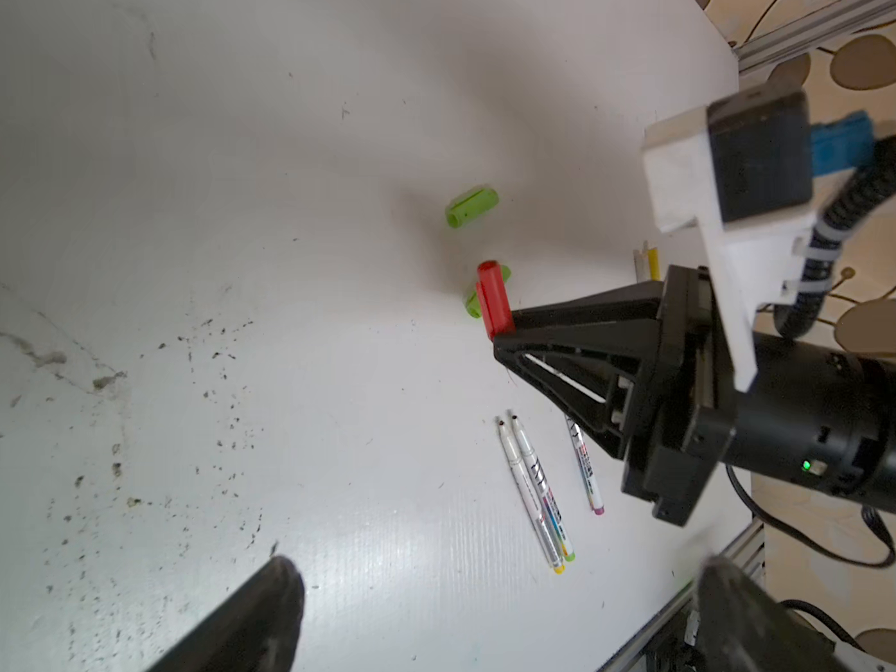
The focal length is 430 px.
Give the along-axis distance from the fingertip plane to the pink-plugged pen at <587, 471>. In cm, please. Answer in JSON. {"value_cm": 21.3}
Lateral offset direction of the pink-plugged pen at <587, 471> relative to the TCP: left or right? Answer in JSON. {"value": "right"}
